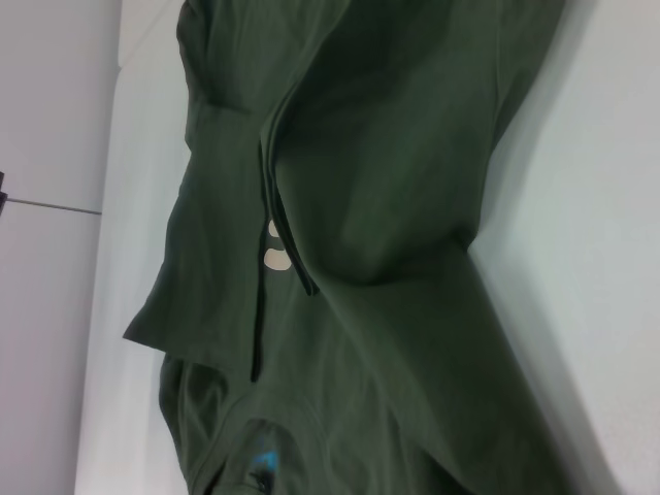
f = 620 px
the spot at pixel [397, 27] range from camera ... 11.4 inches
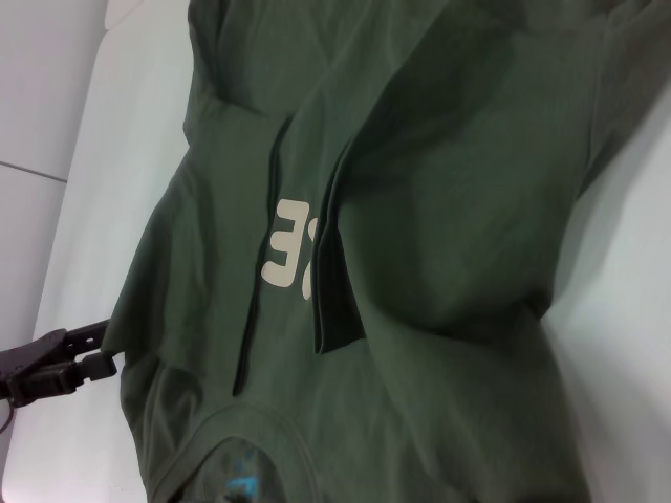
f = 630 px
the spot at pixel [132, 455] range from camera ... 19.7 inches
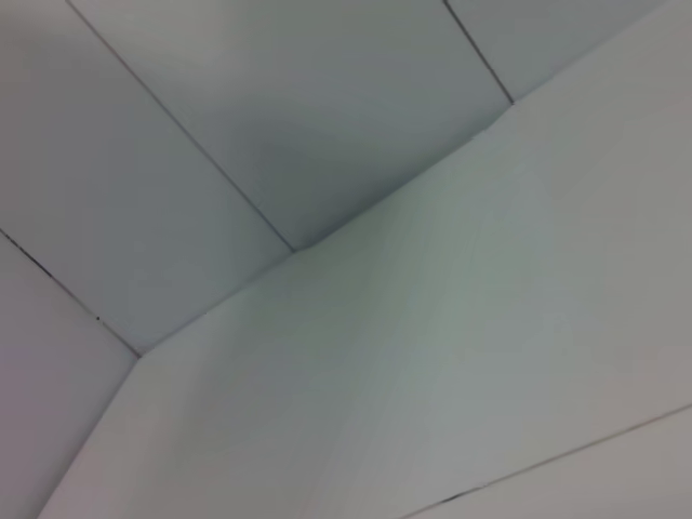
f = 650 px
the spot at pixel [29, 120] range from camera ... 38.1 inches
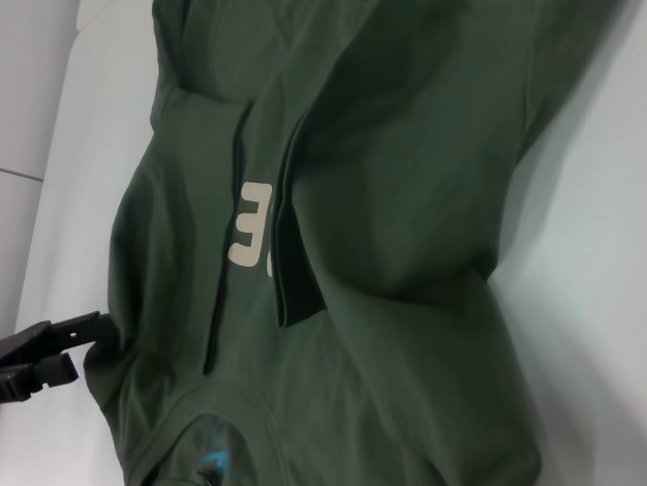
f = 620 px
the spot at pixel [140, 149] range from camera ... 22.9 inches
